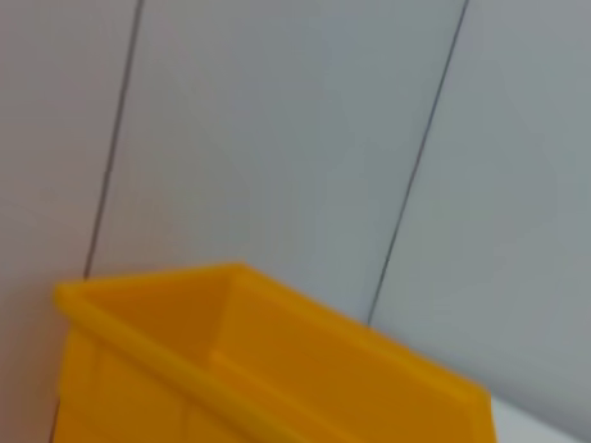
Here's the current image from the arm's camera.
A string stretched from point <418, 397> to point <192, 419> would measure 13.6 cm.
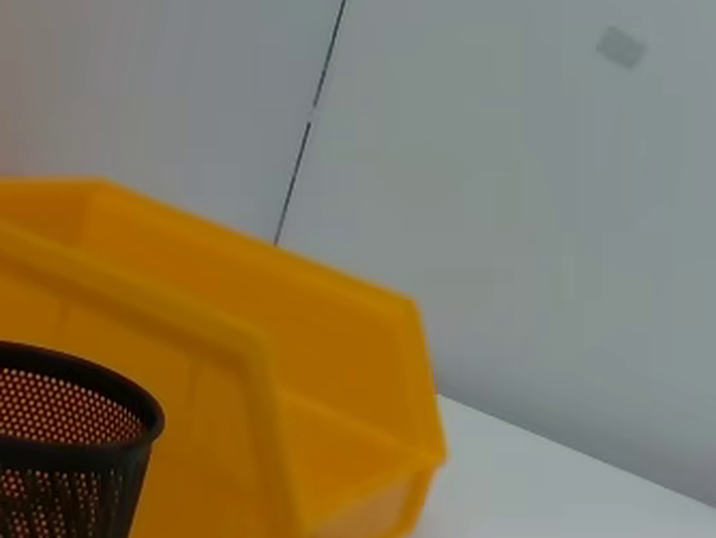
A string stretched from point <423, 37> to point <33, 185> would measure 39.5 cm.
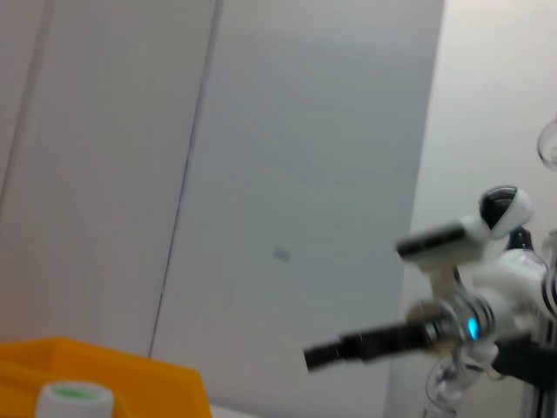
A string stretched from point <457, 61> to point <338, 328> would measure 186.2 cm.
